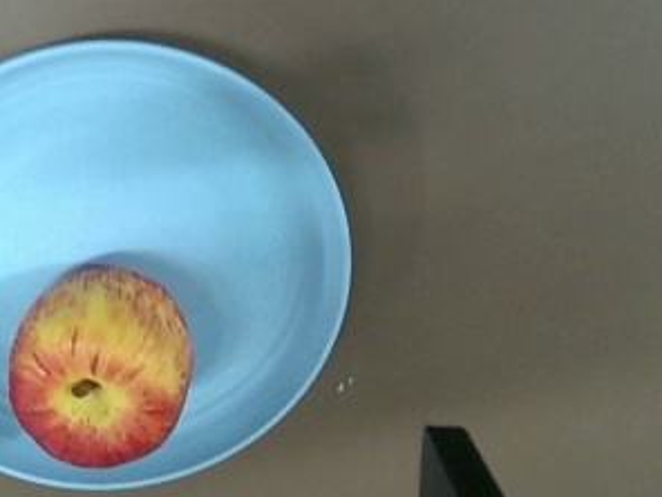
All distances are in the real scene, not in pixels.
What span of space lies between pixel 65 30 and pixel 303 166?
109mm

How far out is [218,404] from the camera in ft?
1.298

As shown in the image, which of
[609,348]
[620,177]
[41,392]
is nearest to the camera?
[41,392]

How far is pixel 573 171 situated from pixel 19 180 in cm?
24.4

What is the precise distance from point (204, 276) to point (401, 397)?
4.70 inches

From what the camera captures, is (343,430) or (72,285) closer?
(72,285)

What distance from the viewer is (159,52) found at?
1.038 feet

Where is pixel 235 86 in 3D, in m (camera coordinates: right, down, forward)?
(-0.037, -0.063, 0.330)

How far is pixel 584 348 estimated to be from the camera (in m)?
0.446

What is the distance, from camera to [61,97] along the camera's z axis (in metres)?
0.328

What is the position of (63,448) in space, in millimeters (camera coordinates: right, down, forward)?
(-102, 76, 330)

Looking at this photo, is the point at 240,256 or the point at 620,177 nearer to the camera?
the point at 240,256

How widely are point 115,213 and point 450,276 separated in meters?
0.157

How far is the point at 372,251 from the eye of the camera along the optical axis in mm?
398

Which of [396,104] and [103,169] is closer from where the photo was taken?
[103,169]

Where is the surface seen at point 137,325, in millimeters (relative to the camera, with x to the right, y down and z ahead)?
(-73, 29, 323)

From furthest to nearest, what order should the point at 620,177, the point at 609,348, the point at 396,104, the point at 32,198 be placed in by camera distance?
1. the point at 609,348
2. the point at 620,177
3. the point at 396,104
4. the point at 32,198

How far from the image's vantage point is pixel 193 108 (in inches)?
13.45

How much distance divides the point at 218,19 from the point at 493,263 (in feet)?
0.562

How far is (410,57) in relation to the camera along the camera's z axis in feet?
1.199

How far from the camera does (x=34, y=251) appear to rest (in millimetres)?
355

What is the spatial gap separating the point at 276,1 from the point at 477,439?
241mm

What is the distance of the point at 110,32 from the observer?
1.088 feet
